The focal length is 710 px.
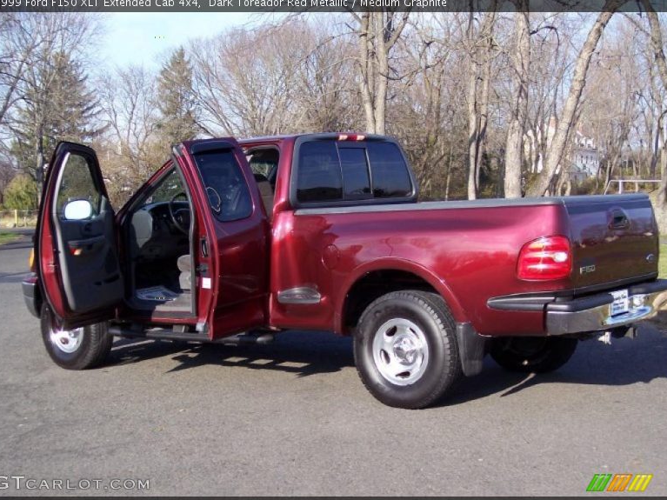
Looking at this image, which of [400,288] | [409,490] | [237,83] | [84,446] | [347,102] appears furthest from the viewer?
[237,83]

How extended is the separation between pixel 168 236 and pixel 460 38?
14338mm

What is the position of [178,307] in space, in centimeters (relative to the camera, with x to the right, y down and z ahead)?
(-137, 51, 632)

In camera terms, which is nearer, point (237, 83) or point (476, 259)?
point (476, 259)

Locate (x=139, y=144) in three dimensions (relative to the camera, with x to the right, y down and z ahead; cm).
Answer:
(-991, -538, 3640)

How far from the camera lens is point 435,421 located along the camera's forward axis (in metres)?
5.11

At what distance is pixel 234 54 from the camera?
29.7m

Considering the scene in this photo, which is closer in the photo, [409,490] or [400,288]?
[409,490]

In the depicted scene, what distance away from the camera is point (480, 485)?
13.2 feet

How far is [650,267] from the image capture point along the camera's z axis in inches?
222

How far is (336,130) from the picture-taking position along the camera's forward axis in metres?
25.9

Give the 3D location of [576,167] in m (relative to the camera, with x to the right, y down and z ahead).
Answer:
(20.89, -7.11, 61.56)

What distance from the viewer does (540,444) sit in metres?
4.60

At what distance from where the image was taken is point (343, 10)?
1871cm

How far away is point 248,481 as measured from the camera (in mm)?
4130

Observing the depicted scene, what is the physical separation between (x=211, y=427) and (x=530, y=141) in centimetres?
4404

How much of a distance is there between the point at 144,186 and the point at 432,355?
10.3 feet

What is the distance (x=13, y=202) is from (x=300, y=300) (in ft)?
212

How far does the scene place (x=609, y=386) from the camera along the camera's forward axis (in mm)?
5947

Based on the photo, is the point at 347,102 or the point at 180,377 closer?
the point at 180,377

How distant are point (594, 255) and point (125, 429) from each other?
3.53 metres

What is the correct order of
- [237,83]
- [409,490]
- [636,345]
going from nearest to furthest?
[409,490] → [636,345] → [237,83]

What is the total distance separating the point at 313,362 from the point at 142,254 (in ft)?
6.43
